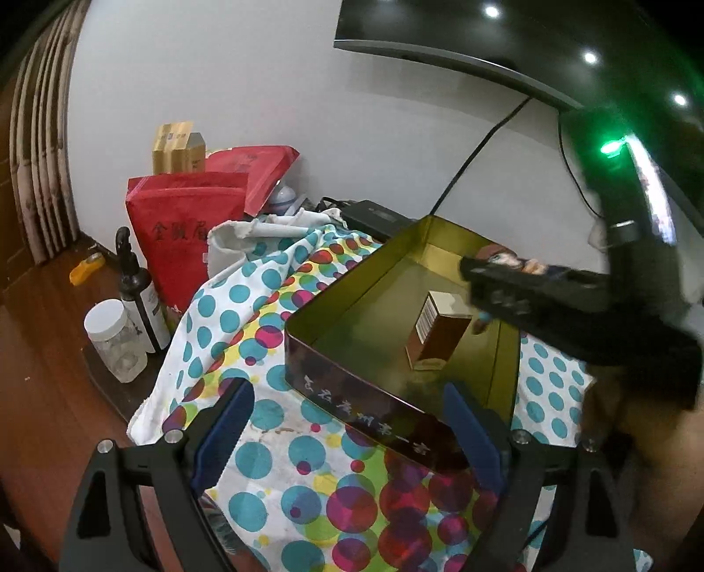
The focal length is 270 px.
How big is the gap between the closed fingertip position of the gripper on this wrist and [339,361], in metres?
0.08

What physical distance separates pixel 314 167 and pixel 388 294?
1.126 ft

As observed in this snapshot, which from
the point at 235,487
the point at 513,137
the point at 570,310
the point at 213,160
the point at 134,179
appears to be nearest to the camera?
the point at 570,310

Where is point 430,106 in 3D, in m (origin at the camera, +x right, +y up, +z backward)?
(0.140, 0.330, -0.349)

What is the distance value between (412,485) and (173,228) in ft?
1.19

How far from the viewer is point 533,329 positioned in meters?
0.09

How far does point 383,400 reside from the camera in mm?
141

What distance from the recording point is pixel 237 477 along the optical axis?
0.13m

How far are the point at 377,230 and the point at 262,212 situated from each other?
8.63 inches

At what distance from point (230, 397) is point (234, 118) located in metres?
0.64

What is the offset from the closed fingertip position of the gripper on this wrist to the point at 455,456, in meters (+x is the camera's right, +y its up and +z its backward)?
(0.065, -0.057, -0.004)

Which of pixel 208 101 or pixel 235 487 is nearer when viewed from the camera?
pixel 235 487

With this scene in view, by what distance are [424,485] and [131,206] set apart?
425 mm

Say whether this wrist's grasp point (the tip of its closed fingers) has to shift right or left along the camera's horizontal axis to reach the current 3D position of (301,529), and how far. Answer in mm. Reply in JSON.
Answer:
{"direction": "left", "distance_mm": 26}

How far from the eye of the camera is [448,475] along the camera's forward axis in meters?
0.15

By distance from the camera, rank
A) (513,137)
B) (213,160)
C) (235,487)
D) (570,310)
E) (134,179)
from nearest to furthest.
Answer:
(570,310) < (235,487) < (134,179) < (513,137) < (213,160)

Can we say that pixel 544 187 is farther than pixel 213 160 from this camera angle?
No

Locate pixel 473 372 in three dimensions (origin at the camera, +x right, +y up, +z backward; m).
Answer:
(0.116, -0.064, -0.225)

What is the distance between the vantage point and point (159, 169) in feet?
1.03

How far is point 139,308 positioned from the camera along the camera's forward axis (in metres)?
0.29

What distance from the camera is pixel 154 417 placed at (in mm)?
251

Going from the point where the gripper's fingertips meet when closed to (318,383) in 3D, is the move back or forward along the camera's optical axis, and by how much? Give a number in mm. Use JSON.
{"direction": "forward", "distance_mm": 35}

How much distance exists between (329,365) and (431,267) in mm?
284

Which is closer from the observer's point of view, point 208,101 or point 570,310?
point 570,310

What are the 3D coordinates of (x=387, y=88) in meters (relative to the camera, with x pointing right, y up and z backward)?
(0.069, 0.373, -0.355)

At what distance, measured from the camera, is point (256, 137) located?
0.49 m

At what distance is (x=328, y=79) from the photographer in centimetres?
37.4
